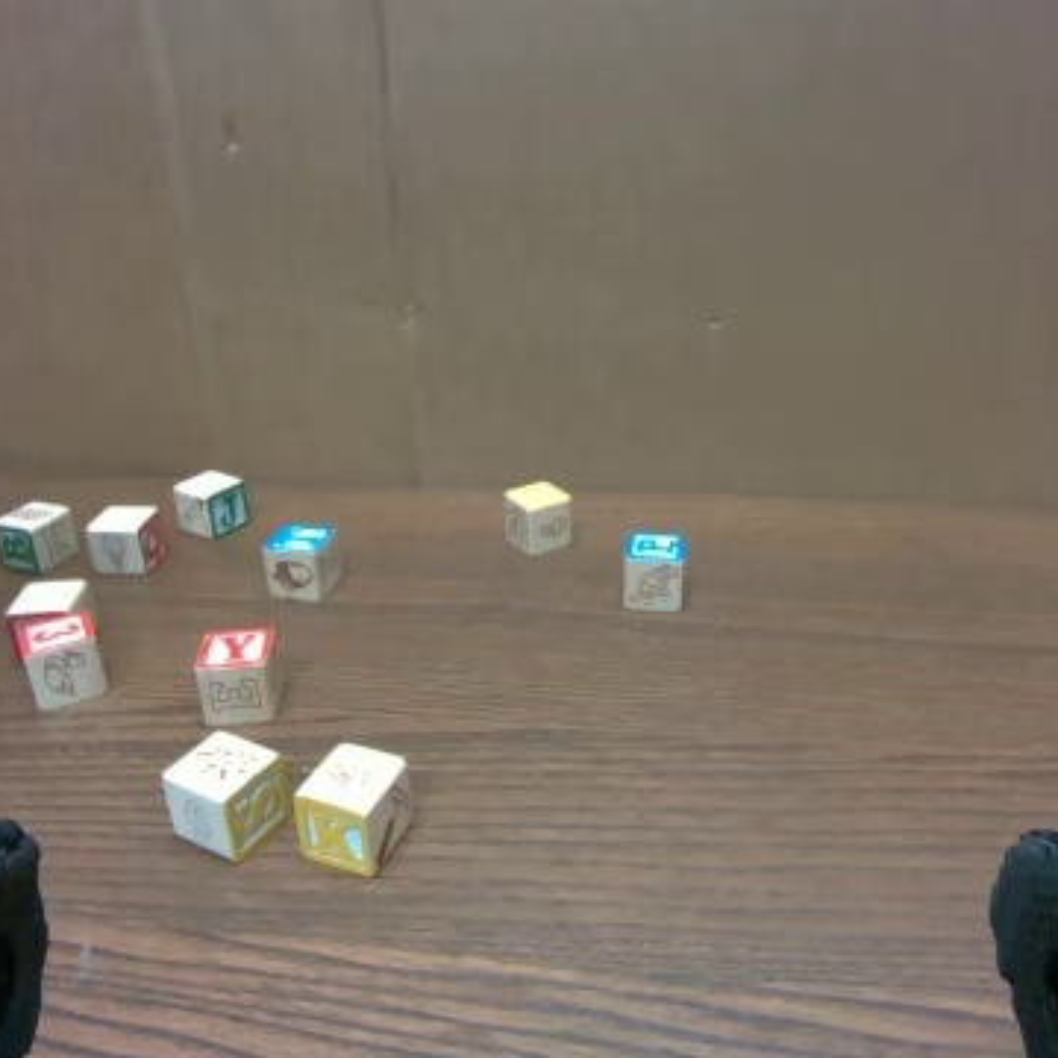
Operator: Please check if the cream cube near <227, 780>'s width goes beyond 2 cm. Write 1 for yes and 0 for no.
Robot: 1
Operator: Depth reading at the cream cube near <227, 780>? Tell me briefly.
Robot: The cream cube near <227, 780> is at a depth of 33.5 cm.
